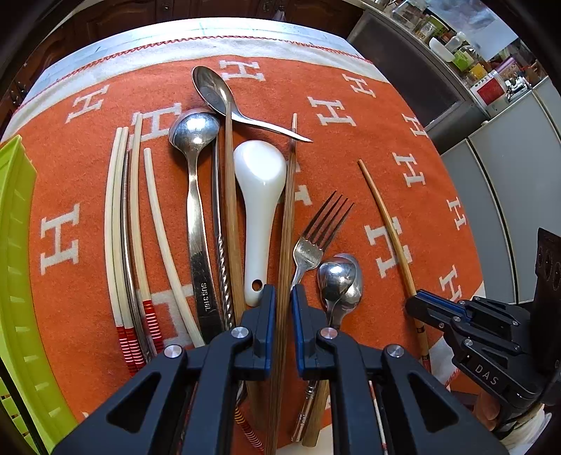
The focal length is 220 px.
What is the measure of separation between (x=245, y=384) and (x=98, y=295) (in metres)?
0.109

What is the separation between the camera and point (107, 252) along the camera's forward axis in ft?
0.336

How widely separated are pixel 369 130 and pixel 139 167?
0.230m

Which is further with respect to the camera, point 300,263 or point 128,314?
point 300,263

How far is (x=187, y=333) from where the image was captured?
0.110 m

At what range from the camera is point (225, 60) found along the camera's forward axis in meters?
0.179

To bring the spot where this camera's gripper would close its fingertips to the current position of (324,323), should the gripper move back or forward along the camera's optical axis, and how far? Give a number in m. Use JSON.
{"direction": "back", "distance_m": 0.044}

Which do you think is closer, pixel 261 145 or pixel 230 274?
pixel 230 274

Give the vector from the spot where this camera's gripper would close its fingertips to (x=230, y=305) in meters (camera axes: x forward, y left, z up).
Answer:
(-0.011, 0.028, -0.004)

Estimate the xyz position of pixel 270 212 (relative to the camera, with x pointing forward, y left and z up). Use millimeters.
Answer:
(133, 6, 16)

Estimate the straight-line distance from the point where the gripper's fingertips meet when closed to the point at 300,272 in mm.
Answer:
21

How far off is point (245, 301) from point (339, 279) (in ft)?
0.199

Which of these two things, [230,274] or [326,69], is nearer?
[230,274]

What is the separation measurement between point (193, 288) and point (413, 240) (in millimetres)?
195

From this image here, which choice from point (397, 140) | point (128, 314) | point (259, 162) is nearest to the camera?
point (128, 314)

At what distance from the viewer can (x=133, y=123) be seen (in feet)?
0.431

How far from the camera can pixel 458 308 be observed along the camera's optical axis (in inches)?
4.74

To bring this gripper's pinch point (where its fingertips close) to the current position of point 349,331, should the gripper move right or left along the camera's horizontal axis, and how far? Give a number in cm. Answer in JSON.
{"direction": "right", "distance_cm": 5.0}

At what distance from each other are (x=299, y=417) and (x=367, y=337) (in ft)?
0.257

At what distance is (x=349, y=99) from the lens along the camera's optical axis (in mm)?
216

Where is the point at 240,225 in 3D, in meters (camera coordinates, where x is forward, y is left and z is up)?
(0.136, 0.025, 0.008)

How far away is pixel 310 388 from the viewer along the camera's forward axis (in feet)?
0.379

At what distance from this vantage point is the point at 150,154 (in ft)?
0.413

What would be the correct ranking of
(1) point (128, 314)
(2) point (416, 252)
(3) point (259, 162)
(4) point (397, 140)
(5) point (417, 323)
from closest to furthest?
(1) point (128, 314) → (3) point (259, 162) → (5) point (417, 323) → (2) point (416, 252) → (4) point (397, 140)

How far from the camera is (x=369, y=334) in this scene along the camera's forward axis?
0.143 meters

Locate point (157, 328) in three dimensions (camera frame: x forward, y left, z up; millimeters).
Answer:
(104, 71, -53)

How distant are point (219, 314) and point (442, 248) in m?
0.239
